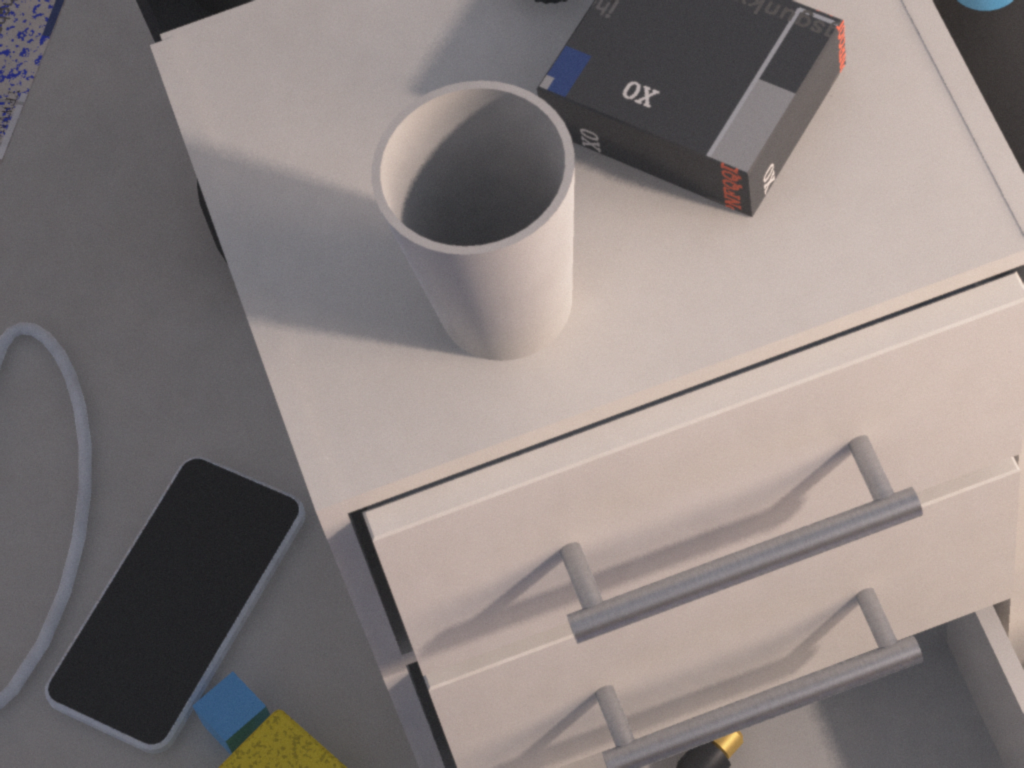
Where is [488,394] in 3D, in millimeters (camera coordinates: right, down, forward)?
(-8, 4, 1032)

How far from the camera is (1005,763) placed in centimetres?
135.4

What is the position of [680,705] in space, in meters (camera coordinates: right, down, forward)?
(0.069, 0.131, 1.232)

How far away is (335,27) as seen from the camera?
111.3 cm

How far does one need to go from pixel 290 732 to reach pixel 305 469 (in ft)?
1.26

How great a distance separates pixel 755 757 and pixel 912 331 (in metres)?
0.39

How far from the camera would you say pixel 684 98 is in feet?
3.43

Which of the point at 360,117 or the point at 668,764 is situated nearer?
the point at 360,117

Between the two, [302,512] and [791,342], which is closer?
[791,342]

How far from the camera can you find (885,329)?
3.407 ft

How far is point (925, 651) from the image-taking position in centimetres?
138.9

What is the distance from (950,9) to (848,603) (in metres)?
0.24

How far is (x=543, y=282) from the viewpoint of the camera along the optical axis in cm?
99.3

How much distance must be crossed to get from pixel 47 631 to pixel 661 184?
0.52m

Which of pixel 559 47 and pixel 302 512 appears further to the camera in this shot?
pixel 302 512

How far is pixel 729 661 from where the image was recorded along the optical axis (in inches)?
47.70

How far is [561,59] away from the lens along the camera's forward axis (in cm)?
105.9
